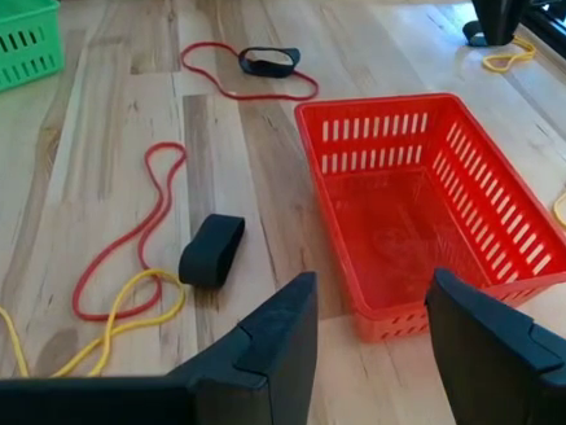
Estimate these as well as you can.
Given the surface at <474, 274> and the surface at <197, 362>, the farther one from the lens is the surface at <474, 274>.
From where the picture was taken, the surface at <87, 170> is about 12 inches away.
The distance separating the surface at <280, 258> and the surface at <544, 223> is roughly 6 inches.
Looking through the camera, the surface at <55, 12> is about 14 inches away.
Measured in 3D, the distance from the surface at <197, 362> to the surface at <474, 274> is 9 inches.
